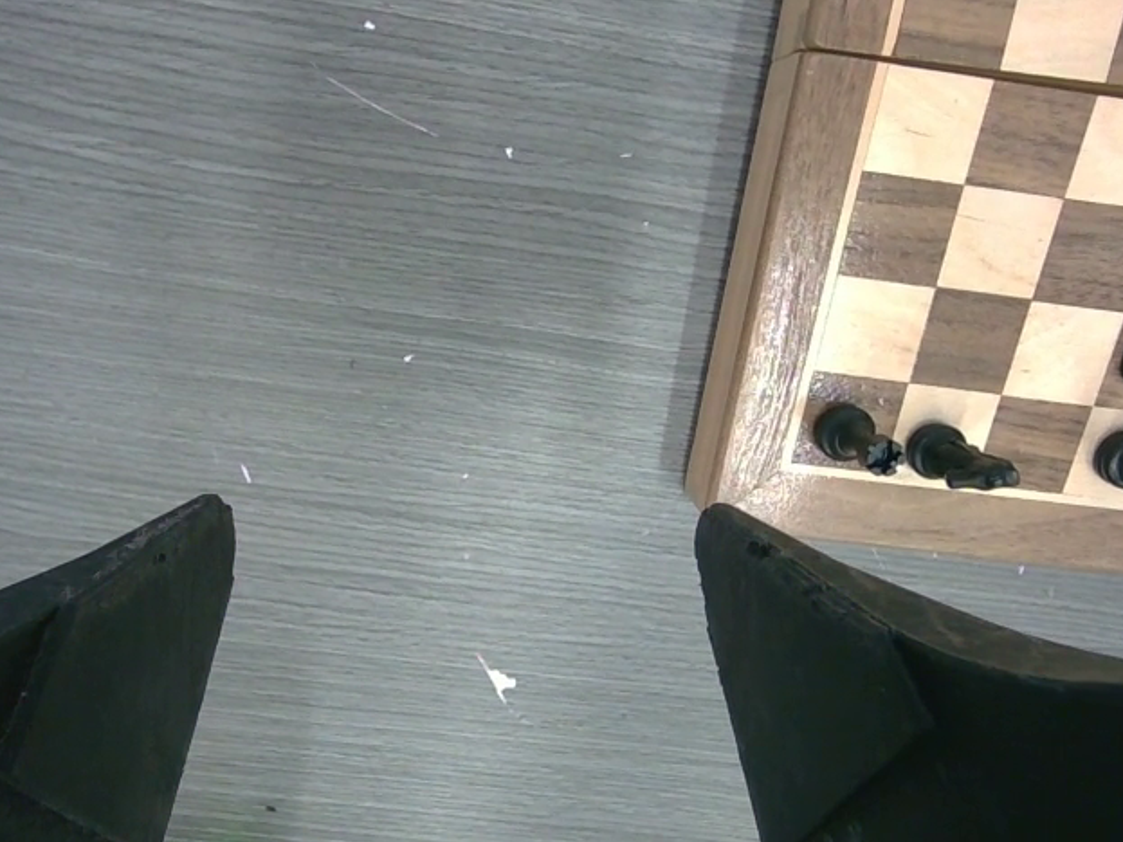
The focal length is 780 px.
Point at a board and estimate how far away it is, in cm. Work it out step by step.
Pixel: (988, 229)
Edges: (961, 552), (1014, 82)
Apparent size = sqrt((1014 - 961)^2 + (552 - 82)^2) = 473 px
Physical size ≈ 14.4 cm
Depth = focal length * physical size / apparent size = 780 * 14.4 / 473 = 23.7 cm
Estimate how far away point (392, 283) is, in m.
0.253
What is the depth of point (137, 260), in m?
0.249
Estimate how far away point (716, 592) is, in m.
0.137
